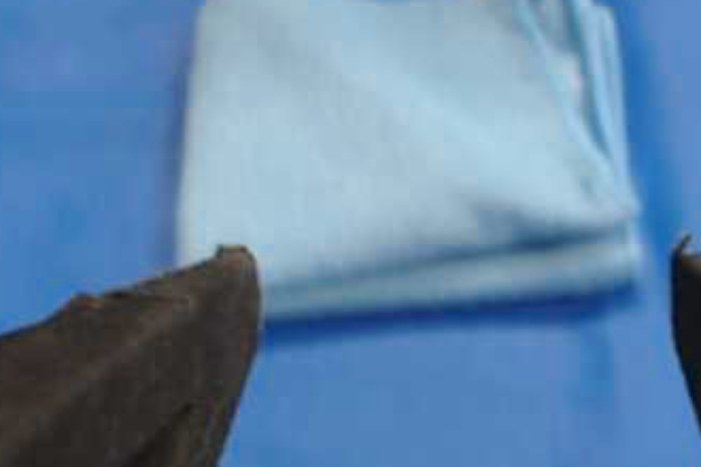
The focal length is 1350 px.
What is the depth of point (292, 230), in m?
0.426
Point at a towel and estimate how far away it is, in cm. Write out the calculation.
Position in the image: (404, 139)
Endpoints: (183, 149), (623, 109)
Size in pixels = √((623 − 183)² + (149 − 109)²) = 442 px
Actual size ≈ 15.0 cm
Distance from the camera = focal length × actual size ÷ size in pixels = 1350 × 15.0 ÷ 442 = 45.8 cm
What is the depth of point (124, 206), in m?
0.449
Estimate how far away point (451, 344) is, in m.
0.413
